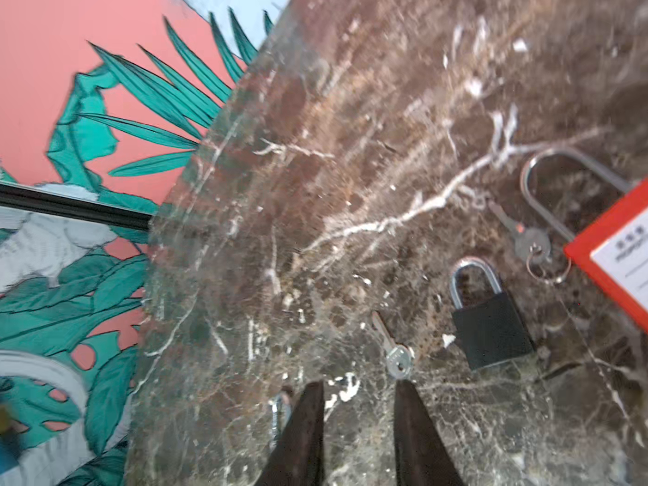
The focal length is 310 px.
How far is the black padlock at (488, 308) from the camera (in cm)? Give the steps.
Real size: about 3.1 cm
Opposite edges: (454, 324), (512, 298)
Size in the image = sqrt((512 - 454)^2 + (324 - 298)^2) = 64 px
Depth = focal length * real size / size in the image = 310 * 3.1 / 64 = 15.0 cm
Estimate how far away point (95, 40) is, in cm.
45.3
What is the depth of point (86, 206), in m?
0.681
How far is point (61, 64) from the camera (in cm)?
46.7
